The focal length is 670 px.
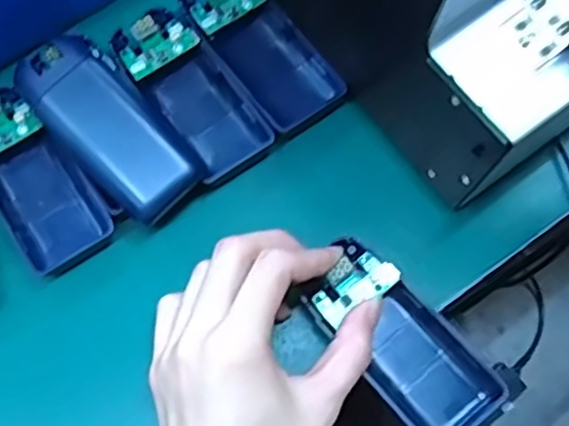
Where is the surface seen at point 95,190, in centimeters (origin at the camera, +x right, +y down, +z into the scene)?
(-9.5, -1.1, 32.9)

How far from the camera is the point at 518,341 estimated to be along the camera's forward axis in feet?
3.59

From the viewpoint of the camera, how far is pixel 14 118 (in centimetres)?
33.6

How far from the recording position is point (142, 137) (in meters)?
0.33

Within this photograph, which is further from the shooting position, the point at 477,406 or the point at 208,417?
the point at 477,406

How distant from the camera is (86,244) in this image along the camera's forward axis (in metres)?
0.33

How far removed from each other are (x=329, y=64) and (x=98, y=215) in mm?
145

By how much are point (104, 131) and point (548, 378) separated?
95.1 cm

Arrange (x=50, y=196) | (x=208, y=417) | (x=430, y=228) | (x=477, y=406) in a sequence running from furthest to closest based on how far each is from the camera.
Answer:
(x=430, y=228)
(x=50, y=196)
(x=477, y=406)
(x=208, y=417)

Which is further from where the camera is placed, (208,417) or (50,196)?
(50,196)

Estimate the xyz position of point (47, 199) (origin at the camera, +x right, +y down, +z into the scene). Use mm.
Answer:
(-123, -7, 339)

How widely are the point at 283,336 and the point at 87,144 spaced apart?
0.14m

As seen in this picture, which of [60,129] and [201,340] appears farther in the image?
[60,129]

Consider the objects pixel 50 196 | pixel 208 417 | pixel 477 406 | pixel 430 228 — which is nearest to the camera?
pixel 208 417

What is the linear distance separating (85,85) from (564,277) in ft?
3.27

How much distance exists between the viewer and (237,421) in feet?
0.84

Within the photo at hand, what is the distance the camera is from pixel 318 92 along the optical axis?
14.25 inches

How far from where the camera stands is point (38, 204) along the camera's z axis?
0.34 meters

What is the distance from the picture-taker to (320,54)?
0.36 m

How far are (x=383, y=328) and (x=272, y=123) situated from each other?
0.384 feet

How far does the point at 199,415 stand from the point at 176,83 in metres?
0.19

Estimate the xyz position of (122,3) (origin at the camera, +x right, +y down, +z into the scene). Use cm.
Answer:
(-9.4, -12.1, 38.5)

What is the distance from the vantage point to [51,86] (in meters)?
0.33
